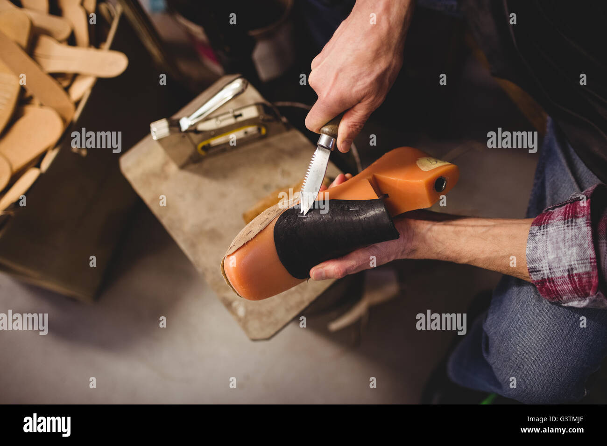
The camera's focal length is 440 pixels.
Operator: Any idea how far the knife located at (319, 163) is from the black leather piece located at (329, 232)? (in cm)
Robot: 7.2 cm
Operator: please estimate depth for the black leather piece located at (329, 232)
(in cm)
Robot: 44.6 cm
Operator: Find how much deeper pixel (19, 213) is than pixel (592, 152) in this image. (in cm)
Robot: 13.3 cm
